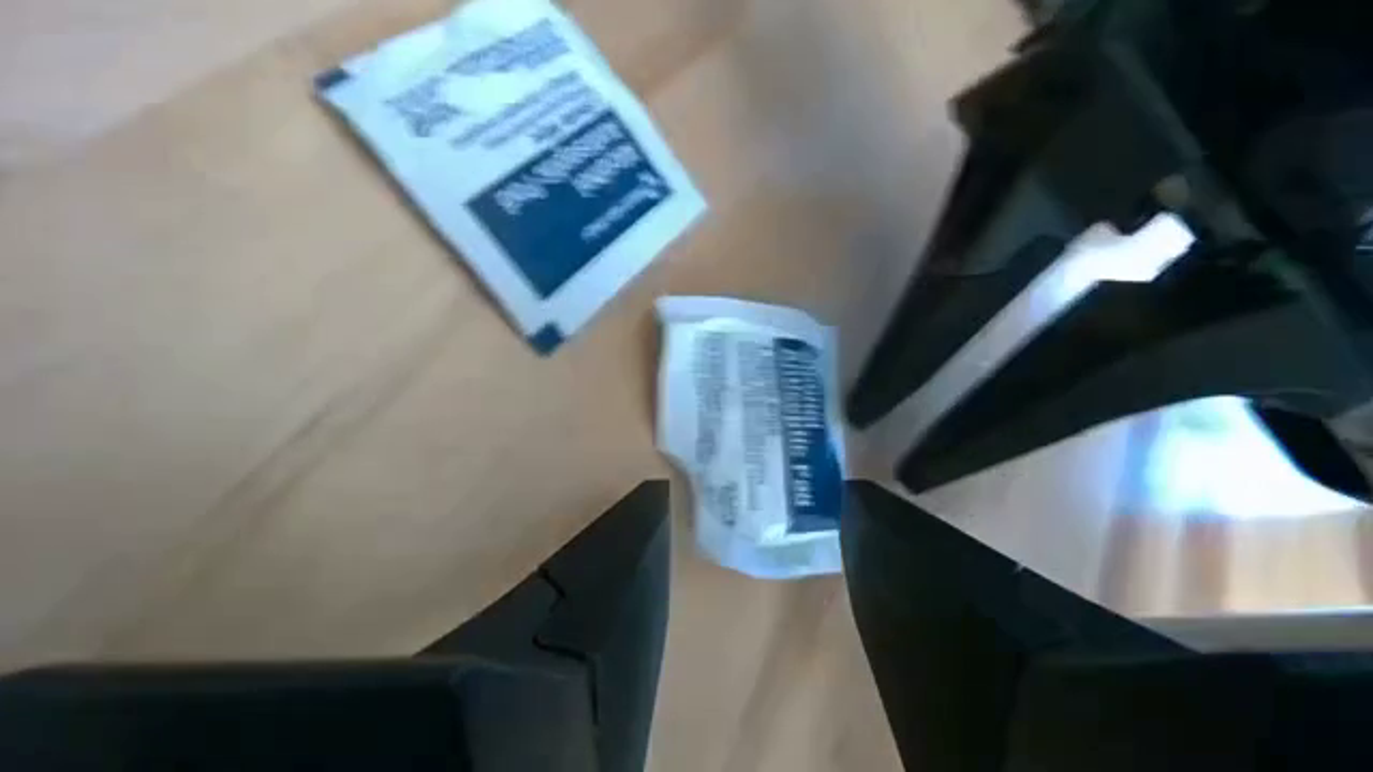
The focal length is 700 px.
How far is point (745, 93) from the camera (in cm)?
15.5
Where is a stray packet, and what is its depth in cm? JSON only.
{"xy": [751, 429], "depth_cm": 12.8}
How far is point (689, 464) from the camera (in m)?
0.123
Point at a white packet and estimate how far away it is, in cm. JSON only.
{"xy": [488, 106], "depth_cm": 11.3}
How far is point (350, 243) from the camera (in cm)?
9.7
